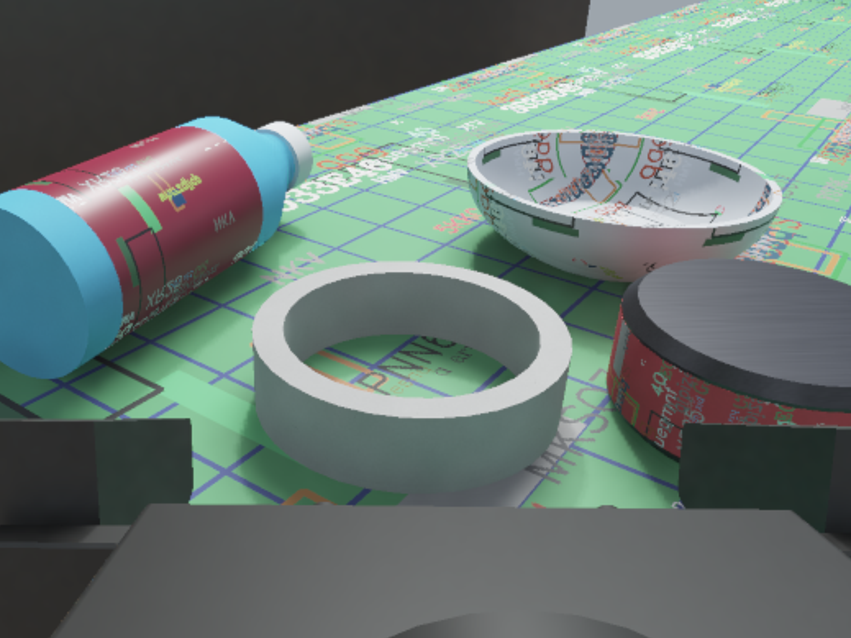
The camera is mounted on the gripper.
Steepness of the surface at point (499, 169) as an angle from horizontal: 65 degrees
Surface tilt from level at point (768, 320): 0 degrees
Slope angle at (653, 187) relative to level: 47 degrees
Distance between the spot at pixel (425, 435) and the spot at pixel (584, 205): 22 centimeters
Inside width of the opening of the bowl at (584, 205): 12 centimeters
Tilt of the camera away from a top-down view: 62 degrees
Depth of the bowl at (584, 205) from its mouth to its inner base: 3 centimeters
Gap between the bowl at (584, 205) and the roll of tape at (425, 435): 4 centimeters
